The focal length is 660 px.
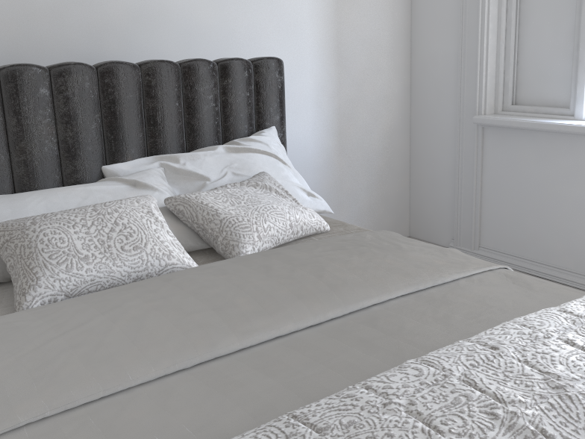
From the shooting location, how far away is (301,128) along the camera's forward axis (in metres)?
3.64

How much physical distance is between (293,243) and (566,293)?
0.95m

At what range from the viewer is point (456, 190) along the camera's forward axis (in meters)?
3.84

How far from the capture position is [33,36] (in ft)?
9.18

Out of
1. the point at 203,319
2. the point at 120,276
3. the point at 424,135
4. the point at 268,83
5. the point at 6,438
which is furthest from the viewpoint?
the point at 424,135

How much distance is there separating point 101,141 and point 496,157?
212 cm

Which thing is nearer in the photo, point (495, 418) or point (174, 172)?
point (495, 418)

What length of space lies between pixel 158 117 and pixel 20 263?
0.98m

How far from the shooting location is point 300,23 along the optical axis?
351 cm

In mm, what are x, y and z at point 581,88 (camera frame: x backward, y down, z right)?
(-3174, -642, 1418)

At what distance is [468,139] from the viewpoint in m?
3.71

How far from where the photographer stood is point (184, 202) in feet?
7.22

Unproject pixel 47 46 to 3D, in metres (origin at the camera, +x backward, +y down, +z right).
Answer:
(-2.83, -0.73, -1.03)

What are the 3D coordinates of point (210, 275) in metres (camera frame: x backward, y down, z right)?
(-1.77, 0.15, -0.22)

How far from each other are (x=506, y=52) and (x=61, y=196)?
2459 mm

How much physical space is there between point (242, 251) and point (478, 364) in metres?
1.02

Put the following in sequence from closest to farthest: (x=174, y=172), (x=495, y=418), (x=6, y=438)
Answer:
(x=495, y=418) → (x=6, y=438) → (x=174, y=172)

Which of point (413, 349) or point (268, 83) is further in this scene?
point (268, 83)

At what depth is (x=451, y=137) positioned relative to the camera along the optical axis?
3.84 meters

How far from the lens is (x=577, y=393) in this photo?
1132mm

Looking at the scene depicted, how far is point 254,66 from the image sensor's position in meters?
2.85

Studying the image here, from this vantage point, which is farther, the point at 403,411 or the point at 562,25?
the point at 562,25

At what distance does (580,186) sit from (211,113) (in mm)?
1828
